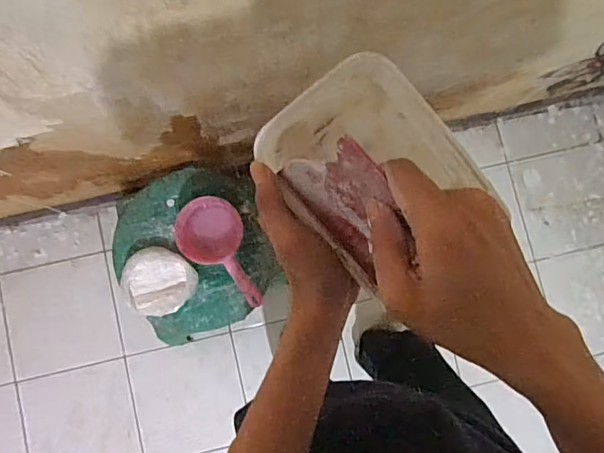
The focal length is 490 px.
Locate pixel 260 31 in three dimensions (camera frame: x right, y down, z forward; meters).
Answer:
(-0.057, -0.263, 0.663)

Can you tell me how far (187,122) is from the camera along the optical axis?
945 millimetres

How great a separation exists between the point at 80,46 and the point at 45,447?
1206 mm

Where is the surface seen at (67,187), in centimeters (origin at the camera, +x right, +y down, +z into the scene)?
(-57.6, -9.7, 119.4)

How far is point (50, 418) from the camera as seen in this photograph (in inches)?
53.33

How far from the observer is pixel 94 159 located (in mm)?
1026

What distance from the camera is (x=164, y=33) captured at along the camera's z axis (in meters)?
0.611

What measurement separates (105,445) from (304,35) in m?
1.243

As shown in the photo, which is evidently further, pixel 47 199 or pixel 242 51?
pixel 47 199

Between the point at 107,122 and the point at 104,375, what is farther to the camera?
the point at 104,375

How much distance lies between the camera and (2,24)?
0.513 m

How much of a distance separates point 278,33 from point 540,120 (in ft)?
3.781

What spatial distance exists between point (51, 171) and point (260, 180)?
88.5cm

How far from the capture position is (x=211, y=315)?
1159 mm

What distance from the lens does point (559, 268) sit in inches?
59.23

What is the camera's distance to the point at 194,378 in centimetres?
139.2

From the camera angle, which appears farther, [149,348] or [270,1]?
[149,348]

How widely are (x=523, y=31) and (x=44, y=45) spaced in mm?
814

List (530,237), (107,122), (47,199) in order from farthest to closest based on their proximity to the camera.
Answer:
(530,237)
(47,199)
(107,122)

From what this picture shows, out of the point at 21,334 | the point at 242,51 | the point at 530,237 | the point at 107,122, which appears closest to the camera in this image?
the point at 242,51

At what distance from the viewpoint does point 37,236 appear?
1367mm

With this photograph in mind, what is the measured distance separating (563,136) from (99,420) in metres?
1.620

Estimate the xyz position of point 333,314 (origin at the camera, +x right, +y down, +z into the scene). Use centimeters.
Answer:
(2.5, 7.1, 39.6)
